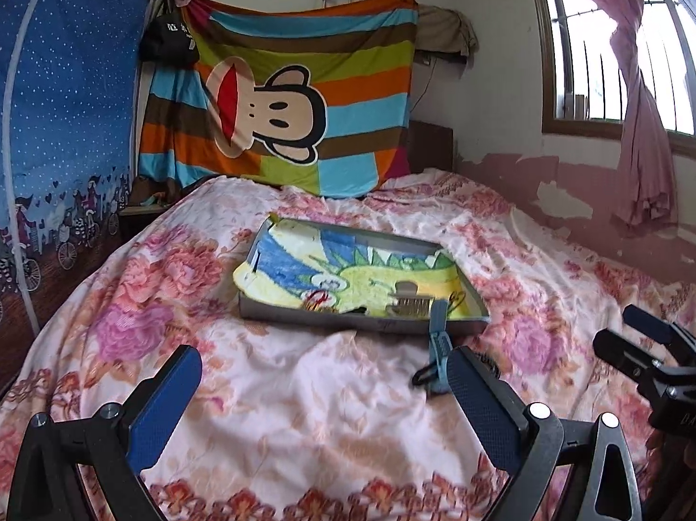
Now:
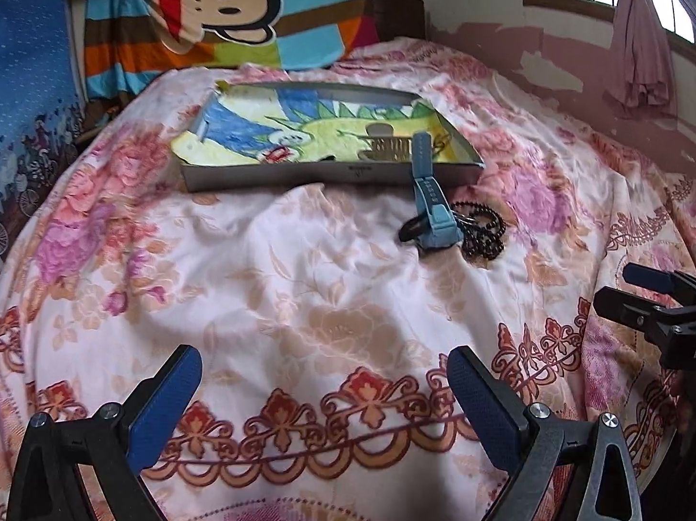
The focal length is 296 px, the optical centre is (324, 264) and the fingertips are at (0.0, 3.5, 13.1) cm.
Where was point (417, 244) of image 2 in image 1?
[426, 389]
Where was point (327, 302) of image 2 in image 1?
[353, 430]
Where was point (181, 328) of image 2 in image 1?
[236, 434]
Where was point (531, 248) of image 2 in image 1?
[521, 389]
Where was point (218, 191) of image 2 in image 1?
[267, 322]
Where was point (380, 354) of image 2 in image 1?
[391, 469]
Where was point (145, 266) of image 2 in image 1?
[206, 377]
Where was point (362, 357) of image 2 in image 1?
[378, 470]
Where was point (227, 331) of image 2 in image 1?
[277, 444]
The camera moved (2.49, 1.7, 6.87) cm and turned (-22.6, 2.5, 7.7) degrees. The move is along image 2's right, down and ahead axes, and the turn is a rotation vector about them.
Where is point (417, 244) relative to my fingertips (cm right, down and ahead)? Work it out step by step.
Same point in image 1: (426, 389)
Lens distortion: too large to triangulate
Estimated depth ~ 25.5 cm
Right of the camera ~ 8.3 cm
Down from the camera ~ -1.8 cm
From the fingertips = (right, down, depth) - fingertips = (8.3, -1.8, 25.5) - (0.0, 3.5, 13.1) = (8.3, -5.3, 12.4) cm
Would closing now pinch that exact spot? no
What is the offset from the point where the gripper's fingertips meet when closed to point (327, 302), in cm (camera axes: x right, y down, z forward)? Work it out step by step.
Same point in image 1: (353, 430)
Lens distortion: too large to triangulate
Estimated depth ~ 18.8 cm
Right of the camera = (x - centre x) * depth / focal length = (327 - 324) * 18.8 / 296 = 0.2 cm
Down from the camera = (y - centre y) * depth / focal length = (302 - 264) * 18.8 / 296 = 2.4 cm
From the fingertips = (right, down, depth) - fingertips = (0.2, 2.4, 18.8) - (0.0, 3.5, 13.1) = (0.2, -1.1, 5.7) cm
Would closing now pinch that exact spot? no
